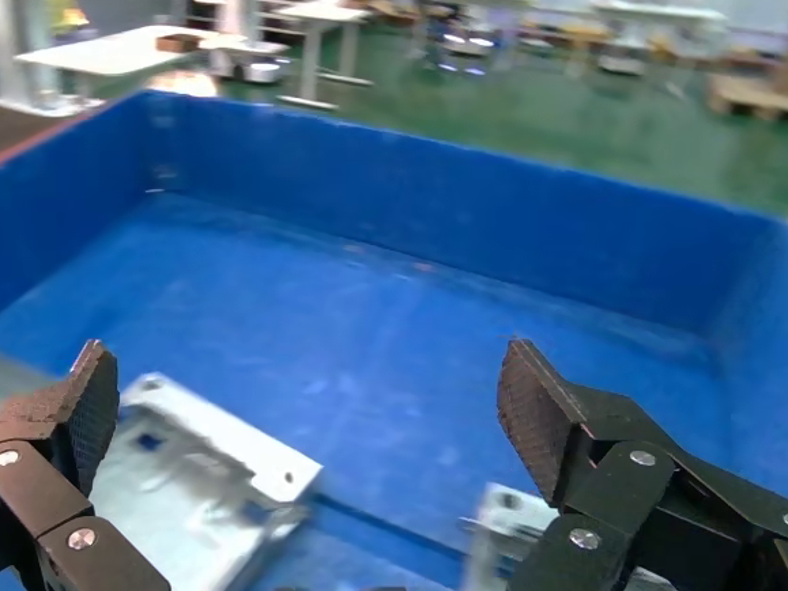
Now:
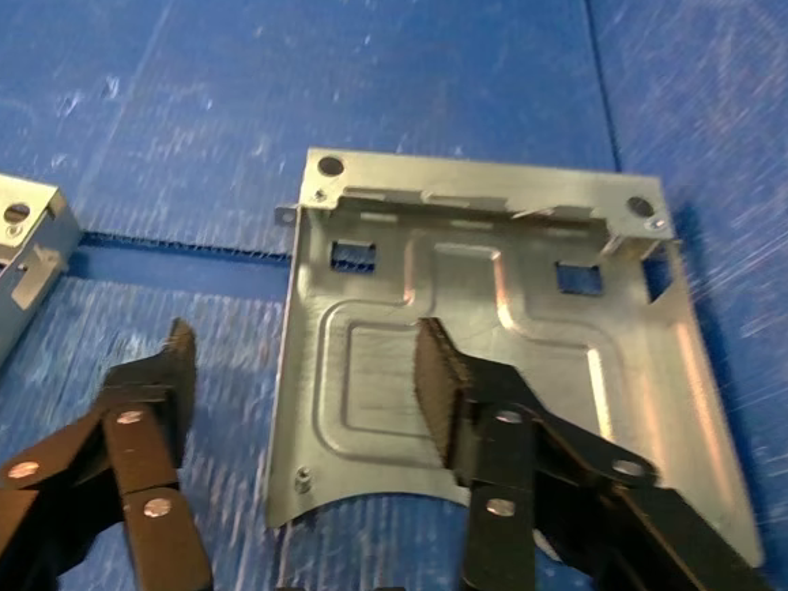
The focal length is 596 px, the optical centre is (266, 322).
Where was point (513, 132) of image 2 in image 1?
hidden
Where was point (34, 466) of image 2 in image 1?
on the gripper
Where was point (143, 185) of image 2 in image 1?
[361, 466]
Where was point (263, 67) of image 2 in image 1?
[455, 391]
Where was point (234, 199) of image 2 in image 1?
[426, 495]
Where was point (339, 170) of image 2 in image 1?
[516, 508]
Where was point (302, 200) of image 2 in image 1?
[483, 521]
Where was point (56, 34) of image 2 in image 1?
[308, 329]
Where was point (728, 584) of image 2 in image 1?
on the gripper
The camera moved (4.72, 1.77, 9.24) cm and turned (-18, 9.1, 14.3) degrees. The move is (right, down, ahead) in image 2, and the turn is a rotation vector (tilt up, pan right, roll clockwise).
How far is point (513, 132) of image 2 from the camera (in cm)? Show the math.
In image 1: hidden, so can't triangulate
Depth ≈ 22.4 cm
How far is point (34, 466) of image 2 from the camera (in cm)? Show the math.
In image 1: it moves with the camera, so can't triangulate
Depth ≈ 10.2 cm
